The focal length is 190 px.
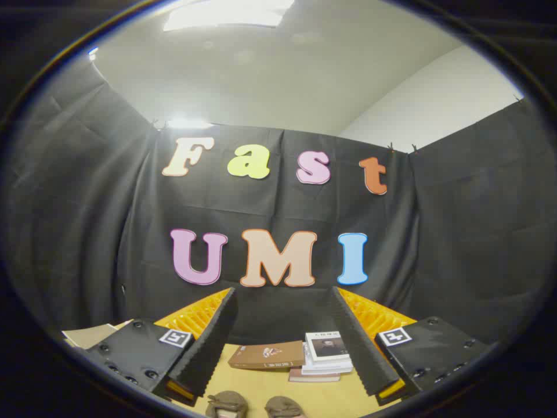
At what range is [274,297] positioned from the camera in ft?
2.657

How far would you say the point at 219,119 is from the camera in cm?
236.1

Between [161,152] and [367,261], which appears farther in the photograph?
[161,152]

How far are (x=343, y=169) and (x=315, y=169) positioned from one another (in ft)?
0.581

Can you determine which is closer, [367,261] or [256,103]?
[367,261]

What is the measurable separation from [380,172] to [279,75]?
169.9 centimetres

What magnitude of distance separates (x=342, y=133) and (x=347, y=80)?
3.491ft

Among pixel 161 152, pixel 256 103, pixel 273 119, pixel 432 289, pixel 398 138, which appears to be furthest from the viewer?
pixel 273 119

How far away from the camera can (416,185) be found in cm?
96.6

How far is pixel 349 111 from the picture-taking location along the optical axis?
6.960ft

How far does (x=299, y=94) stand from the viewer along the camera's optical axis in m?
1.927

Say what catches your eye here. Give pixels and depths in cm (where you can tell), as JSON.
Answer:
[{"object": "counter", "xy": [319, 397]}, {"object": "brown book", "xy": [268, 355], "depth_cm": 48.1}]

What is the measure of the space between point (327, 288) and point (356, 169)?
0.792 meters

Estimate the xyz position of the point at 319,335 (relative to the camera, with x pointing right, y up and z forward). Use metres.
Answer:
(0.159, -0.583, 0.589)

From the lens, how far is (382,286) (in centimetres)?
77.6

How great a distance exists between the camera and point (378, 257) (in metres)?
0.855

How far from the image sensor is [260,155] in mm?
1069

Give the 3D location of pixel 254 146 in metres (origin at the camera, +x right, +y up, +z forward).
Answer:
(-0.149, 0.433, 1.093)
